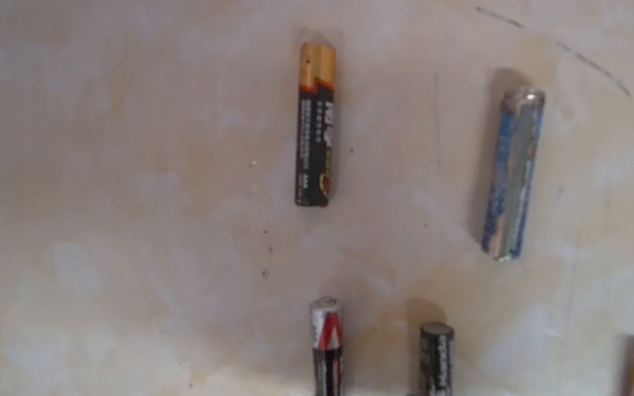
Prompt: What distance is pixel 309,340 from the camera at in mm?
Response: Approx. 124 mm

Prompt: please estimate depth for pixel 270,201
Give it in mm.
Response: Approx. 125 mm

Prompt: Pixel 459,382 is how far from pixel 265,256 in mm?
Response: Approx. 68 mm

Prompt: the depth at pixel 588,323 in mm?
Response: Approx. 103 mm

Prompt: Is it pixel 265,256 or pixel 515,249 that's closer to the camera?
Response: Pixel 515,249

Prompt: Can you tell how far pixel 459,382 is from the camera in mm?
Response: Approx. 113 mm

